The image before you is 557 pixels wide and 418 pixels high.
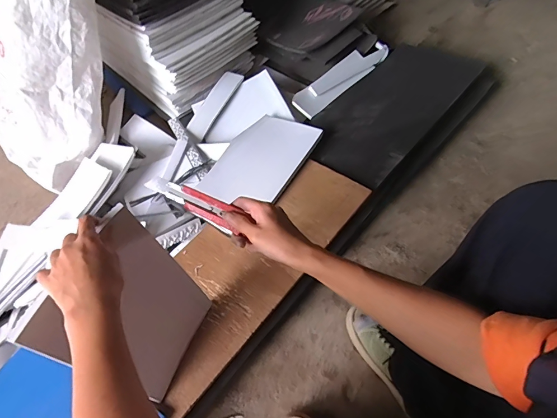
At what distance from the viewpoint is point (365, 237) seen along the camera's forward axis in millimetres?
826

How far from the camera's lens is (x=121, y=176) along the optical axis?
803 millimetres

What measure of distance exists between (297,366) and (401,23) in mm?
1147

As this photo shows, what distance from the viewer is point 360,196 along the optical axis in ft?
2.46

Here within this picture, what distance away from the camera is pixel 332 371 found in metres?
0.66

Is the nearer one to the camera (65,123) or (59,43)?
(59,43)

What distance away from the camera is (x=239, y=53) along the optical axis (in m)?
1.01

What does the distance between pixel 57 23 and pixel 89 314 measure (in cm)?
64.5

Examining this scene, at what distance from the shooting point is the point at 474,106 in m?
0.97

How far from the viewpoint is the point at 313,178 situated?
79.0cm

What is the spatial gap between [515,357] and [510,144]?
0.80 meters

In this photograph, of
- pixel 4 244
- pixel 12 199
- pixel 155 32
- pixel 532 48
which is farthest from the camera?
pixel 532 48

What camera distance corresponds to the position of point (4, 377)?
601 millimetres

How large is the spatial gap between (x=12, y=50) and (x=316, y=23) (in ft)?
2.55

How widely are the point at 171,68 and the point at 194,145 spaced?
193 mm

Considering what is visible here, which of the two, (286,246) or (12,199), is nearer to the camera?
(286,246)

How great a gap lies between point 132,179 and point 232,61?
438mm

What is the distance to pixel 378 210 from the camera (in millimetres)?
849

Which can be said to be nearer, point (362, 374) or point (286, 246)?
point (286, 246)

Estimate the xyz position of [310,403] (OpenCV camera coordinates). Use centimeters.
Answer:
(5.4, 33.1, 63.7)

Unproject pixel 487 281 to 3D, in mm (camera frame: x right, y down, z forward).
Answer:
(223, 77, 398)

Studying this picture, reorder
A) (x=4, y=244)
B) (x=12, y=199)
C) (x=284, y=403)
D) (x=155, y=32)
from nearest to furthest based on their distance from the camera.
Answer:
(x=284, y=403)
(x=4, y=244)
(x=155, y=32)
(x=12, y=199)

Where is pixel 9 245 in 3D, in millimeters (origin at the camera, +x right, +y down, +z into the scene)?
(-537, 72, 725)
